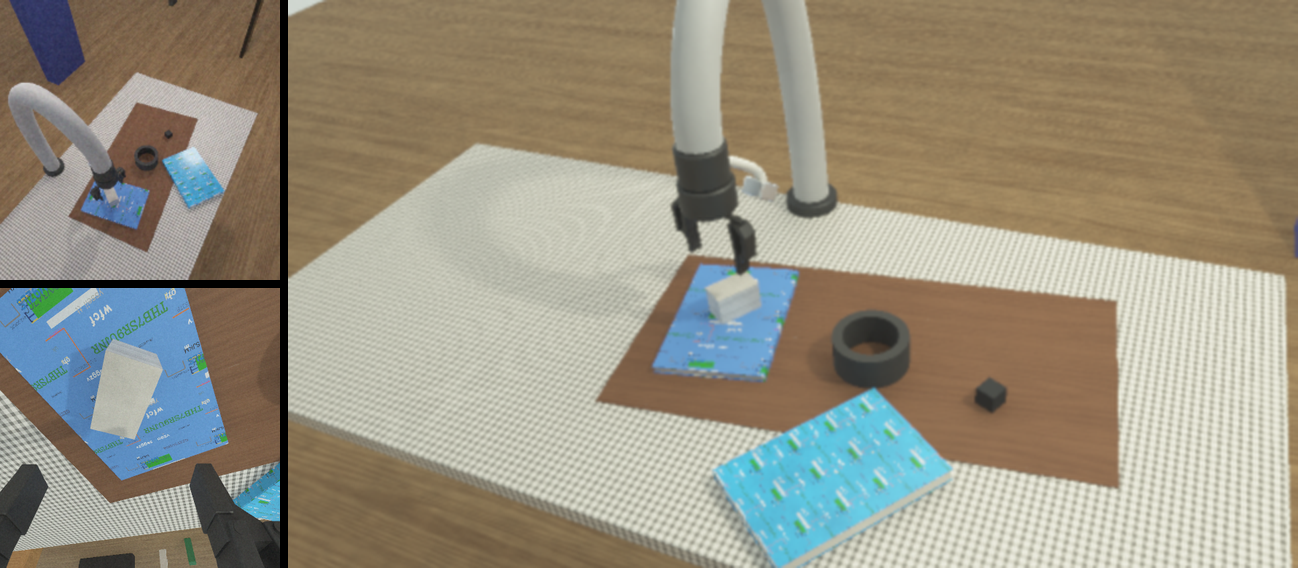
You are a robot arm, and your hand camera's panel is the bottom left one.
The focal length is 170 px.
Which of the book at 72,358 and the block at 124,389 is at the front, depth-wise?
the block
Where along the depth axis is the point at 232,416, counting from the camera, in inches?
8.1 in
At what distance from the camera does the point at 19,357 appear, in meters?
0.151 m
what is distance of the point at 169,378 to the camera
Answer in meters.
0.165 m
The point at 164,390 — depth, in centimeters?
17.3 cm
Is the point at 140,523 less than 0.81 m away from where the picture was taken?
yes
